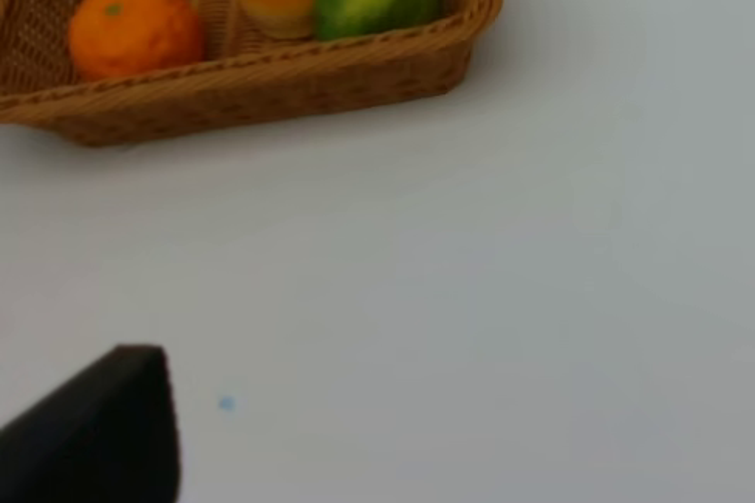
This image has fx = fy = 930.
The tan basket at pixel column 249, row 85 lies to the gripper's left.
Projected onto the approach axis, the distance from the fingertips to the tan basket comes to 0.356 m.
